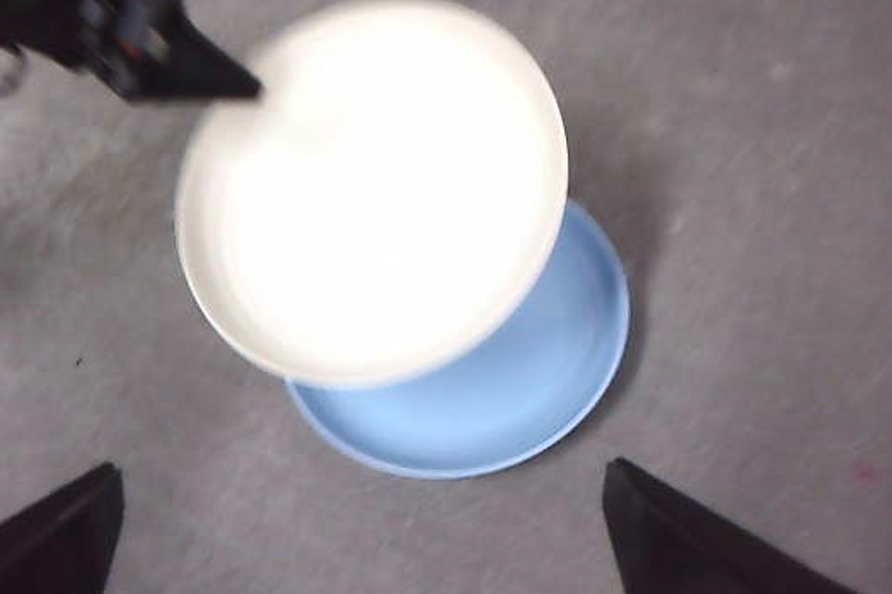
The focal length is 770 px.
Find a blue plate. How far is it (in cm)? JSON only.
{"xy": [483, 413], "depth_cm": 42.5}
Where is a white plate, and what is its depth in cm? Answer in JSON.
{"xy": [370, 210], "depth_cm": 39.2}
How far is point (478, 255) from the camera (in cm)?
37.0
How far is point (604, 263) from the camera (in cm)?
43.7
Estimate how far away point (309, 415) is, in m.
0.43
